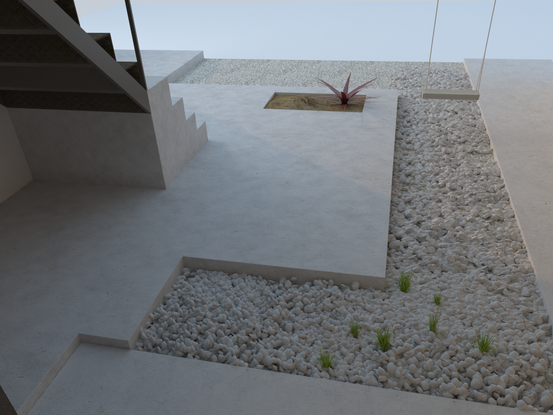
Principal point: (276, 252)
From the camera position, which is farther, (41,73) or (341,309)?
(41,73)

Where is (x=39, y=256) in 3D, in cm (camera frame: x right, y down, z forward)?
(-145, 2, 293)

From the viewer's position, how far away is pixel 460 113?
483cm

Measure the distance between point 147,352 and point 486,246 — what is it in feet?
6.93

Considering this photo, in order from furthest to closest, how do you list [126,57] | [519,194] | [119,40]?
[119,40] > [126,57] > [519,194]

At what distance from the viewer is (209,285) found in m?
2.75

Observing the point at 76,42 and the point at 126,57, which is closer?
the point at 76,42

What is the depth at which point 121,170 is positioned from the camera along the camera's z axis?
3562mm

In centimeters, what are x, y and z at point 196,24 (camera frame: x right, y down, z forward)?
(-215, -612, 1281)

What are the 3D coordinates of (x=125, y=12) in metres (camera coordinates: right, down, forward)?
(-4.73, -7.48, 14.88)

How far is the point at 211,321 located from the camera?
2495 mm

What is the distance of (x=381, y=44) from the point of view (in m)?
10.1

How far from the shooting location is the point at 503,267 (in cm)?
278

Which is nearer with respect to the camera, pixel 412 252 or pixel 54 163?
pixel 412 252

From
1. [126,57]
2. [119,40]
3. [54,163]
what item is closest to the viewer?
[54,163]

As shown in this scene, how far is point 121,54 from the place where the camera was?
7.12 metres

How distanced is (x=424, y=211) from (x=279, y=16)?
38.5ft

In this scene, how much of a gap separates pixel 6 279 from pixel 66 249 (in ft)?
1.25

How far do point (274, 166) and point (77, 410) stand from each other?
7.78 feet

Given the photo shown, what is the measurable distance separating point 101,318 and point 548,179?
3.27 m

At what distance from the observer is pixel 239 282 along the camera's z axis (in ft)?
9.09

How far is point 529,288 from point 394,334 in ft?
2.90

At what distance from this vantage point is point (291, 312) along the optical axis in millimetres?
2561
